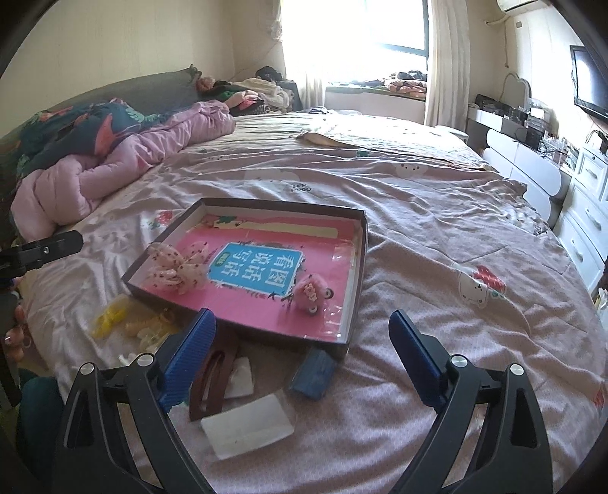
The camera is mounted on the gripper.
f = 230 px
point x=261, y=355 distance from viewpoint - 0.212 meters
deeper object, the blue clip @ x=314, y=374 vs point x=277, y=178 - Point x=277, y=178
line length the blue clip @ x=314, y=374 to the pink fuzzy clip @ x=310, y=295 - 0.087 meters
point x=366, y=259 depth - 0.303 meters
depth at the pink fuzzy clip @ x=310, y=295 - 0.238 meters
